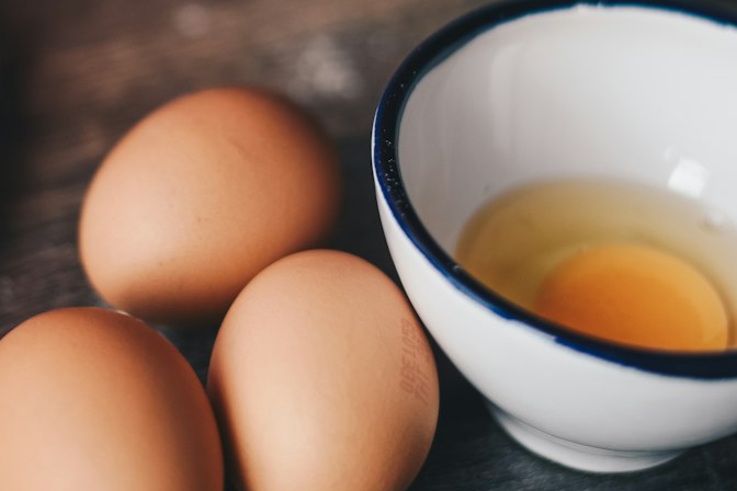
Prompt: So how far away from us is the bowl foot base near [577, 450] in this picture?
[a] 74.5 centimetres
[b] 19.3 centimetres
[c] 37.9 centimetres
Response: c

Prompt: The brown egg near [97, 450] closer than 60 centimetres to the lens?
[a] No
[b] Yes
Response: b

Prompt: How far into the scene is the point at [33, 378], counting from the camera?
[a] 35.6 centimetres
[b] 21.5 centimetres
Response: a

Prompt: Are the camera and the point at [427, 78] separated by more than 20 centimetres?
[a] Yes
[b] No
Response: a

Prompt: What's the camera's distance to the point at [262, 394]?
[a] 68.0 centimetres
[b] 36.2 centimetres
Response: b

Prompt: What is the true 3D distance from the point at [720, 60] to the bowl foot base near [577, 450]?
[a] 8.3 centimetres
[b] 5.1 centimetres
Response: a

